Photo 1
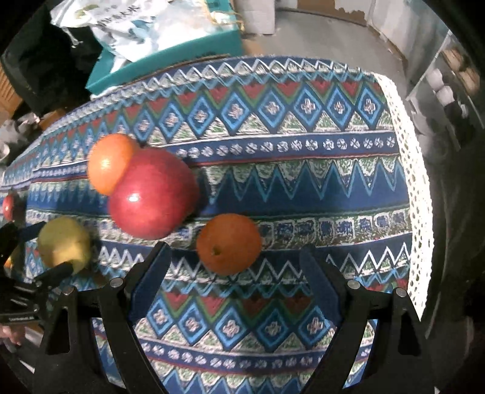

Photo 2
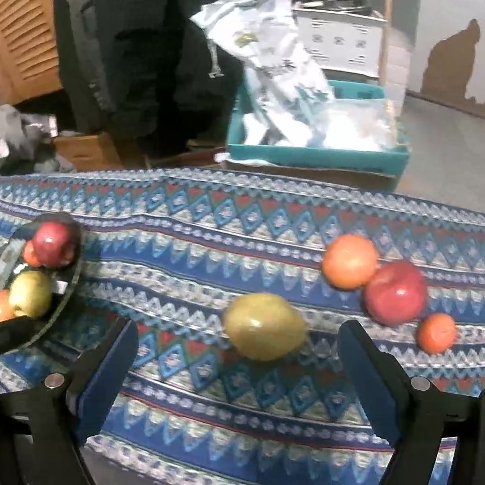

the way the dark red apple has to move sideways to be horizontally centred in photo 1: right.
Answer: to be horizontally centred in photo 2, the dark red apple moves right.
